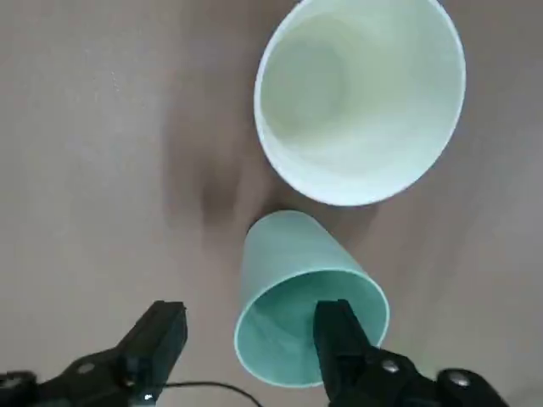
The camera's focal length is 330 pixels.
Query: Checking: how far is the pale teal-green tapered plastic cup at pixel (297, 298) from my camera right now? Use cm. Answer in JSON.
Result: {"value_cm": 21.3}
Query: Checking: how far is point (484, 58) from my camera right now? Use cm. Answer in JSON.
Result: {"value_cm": 19.7}
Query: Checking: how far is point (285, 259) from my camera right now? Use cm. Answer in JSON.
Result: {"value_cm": 15.3}
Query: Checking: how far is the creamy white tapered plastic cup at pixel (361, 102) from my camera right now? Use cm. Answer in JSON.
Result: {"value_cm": 18.0}
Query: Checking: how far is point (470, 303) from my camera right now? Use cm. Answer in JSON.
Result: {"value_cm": 28.6}
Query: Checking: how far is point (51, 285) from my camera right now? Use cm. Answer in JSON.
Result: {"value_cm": 21.3}
